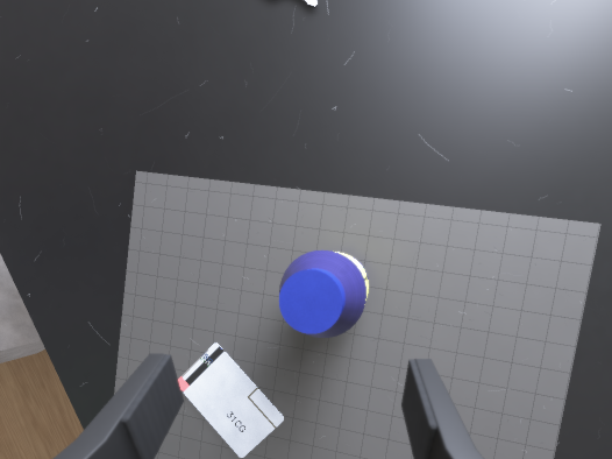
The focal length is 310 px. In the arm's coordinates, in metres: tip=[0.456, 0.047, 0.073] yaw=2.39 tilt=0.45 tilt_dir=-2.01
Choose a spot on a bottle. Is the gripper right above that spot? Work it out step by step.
Bottle: at (322, 294)
Going straight down, the gripper lands at: (325, 330)
Gap right in the picture ≈ 0.001 m
Gap up in the picture ≈ 0.022 m
Picture right, in the arm's axes = (cos(yaw), sin(yaw)) = (cos(2.39), sin(2.39)) = (-0.731, 0.683)
Picture up, in the arm's axes = (-sin(yaw), cos(yaw)) = (-0.683, -0.731)
Move = gap right × picture right + gap up × picture up = 0.001 × (-0.731, 0.683) + 0.022 × (-0.683, -0.731) = (-0.016, -0.015) m
Goal = tip + move = (0.456, 0.047) + (-0.016, -0.015) = (0.440, 0.032) m
Distance to move = √((-0.016)² + (-0.015)²) = 0.022 m
Lined up (within 0.02 m)? 0.022 ≥ 0.02, so no
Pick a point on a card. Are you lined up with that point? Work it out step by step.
Card: at (229, 400)
Going straight down, the gripper lands at: (325, 330)
Gap right in the picture ≈ -0.093 m
Gap up in the picture ≈ -0.082 m
Picture right, in the arm's axes = (cos(yaw), sin(yaw)) = (cos(2.39), sin(2.39)) = (-0.731, 0.683)
Picture up, in the arm's axes = (-sin(yaw), cos(yaw)) = (-0.683, -0.731)
Move = gap right × picture right + gap up × picture up = -0.093 × (-0.731, 0.683) + (-0.082) × (-0.683, -0.731) = (0.124, -0.004) m
Goal = tip + move = (0.456, 0.047) + (0.124, -0.004) = (0.580, 0.043) m
Distance to move = √(0.124² + (-0.004)²) = 0.124 m
Lined up (within 0.02 m)? 0.124 ≥ 0.02, so no
